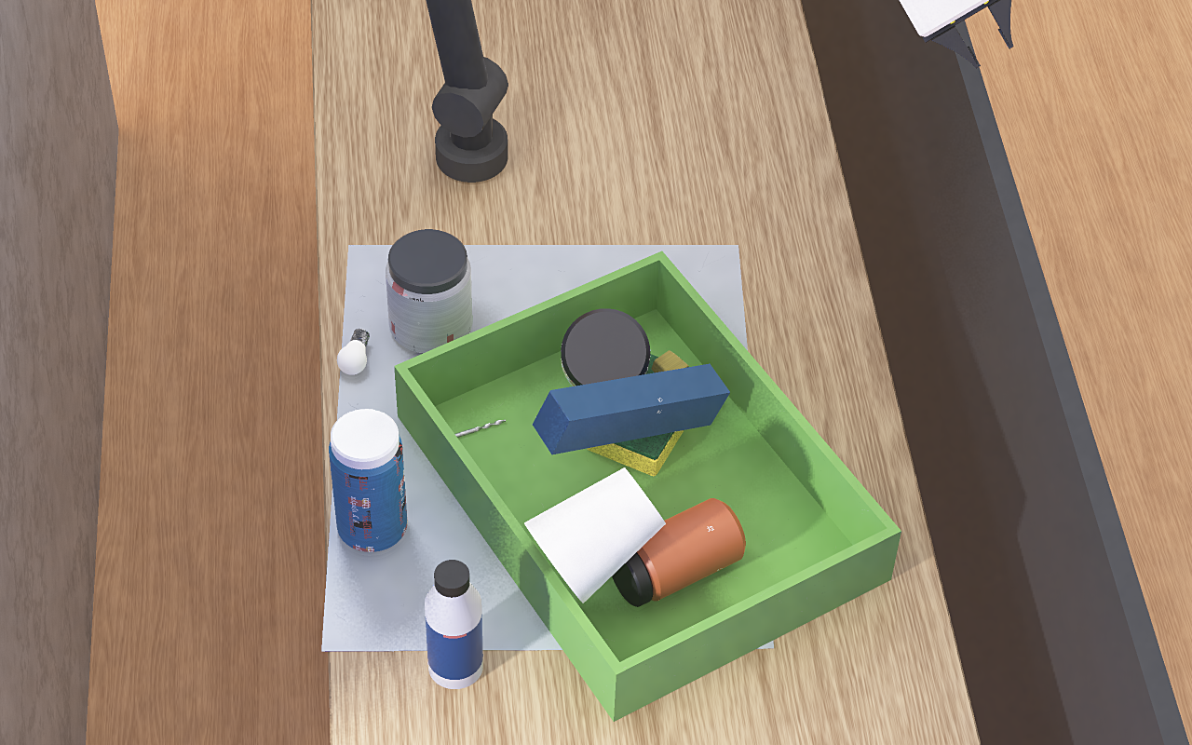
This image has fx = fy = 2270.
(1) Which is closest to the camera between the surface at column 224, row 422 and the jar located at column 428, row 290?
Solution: the jar located at column 428, row 290
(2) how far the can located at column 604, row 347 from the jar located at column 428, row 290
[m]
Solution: 0.18 m
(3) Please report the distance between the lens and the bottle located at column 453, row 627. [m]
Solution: 1.93 m
